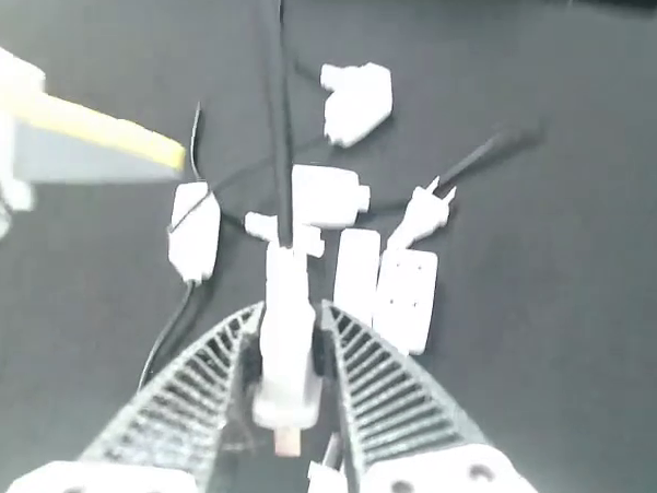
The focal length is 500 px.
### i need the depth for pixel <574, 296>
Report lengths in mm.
267 millimetres

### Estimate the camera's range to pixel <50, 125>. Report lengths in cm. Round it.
13 centimetres

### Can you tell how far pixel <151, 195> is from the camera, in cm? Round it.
34 centimetres

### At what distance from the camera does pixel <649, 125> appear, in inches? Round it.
13 inches

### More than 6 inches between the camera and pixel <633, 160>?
yes

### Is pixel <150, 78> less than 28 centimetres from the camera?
no

